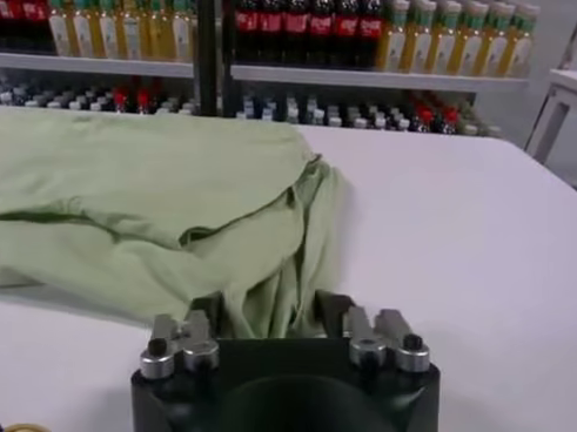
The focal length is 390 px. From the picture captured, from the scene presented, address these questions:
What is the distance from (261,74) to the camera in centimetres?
114.0

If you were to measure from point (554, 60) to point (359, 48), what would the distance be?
0.516 m

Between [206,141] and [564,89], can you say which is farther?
[564,89]

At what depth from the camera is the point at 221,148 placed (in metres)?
0.427

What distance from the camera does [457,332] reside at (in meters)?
0.233

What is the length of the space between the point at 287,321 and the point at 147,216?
0.431ft

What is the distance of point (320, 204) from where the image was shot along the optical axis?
0.310m

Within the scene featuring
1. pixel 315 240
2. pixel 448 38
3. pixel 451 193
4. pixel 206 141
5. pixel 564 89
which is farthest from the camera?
pixel 448 38

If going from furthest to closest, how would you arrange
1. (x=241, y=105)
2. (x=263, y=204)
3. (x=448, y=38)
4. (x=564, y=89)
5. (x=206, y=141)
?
(x=241, y=105) → (x=448, y=38) → (x=564, y=89) → (x=206, y=141) → (x=263, y=204)

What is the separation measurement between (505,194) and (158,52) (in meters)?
1.075

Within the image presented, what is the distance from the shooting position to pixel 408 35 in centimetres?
113.1

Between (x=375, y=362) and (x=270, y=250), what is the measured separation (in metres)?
0.125

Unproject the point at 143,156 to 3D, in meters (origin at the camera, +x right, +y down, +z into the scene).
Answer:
(-0.151, -0.062, 0.397)

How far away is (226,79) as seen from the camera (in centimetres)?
113.5

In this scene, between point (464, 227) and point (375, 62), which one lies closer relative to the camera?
point (464, 227)

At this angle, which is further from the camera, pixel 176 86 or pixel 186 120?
pixel 176 86

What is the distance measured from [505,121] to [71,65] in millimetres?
1380

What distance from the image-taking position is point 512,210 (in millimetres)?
366

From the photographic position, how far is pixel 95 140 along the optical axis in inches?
16.64

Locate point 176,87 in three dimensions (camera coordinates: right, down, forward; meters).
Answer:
(-0.399, -0.458, 1.369)

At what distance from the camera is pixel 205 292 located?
24.9 centimetres

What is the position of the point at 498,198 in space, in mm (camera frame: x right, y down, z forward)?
(200, -16, 384)

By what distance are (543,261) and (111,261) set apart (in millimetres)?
312
